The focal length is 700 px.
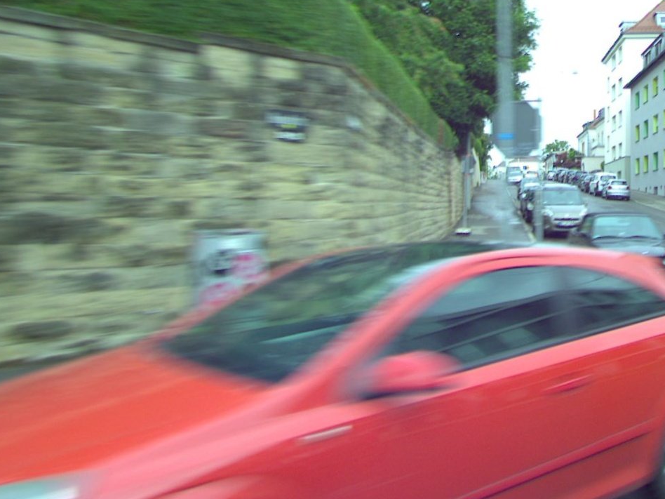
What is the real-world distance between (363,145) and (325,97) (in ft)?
4.09

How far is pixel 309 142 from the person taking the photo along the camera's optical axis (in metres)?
7.81

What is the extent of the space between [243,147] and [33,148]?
193 centimetres

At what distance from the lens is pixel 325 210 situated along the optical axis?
25.9 ft

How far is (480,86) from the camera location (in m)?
34.0

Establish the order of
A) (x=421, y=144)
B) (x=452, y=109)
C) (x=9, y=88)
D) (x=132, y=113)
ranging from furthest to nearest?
(x=452, y=109) → (x=421, y=144) → (x=132, y=113) → (x=9, y=88)

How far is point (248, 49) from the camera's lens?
295 inches

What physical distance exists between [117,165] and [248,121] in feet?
4.55

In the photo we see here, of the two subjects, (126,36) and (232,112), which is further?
(232,112)

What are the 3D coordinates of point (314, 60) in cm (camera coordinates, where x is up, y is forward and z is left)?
(204, 786, 19)

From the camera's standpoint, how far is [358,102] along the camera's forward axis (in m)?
8.78

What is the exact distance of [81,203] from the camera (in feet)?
21.9

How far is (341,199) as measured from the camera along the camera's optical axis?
799cm

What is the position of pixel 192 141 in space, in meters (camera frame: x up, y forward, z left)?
(1.04, 7.17, 1.35)

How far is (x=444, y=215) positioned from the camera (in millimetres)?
21113

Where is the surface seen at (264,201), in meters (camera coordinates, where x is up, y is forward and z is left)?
(0.49, 7.58, 0.69)

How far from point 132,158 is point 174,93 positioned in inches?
29.6

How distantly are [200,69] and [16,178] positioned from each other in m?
1.95

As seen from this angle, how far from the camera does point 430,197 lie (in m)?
17.4

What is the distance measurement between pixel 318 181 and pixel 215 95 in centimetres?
139

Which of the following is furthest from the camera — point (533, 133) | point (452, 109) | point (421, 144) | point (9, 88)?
point (452, 109)

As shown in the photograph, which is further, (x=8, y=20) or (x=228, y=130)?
(x=228, y=130)

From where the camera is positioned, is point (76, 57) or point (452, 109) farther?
point (452, 109)
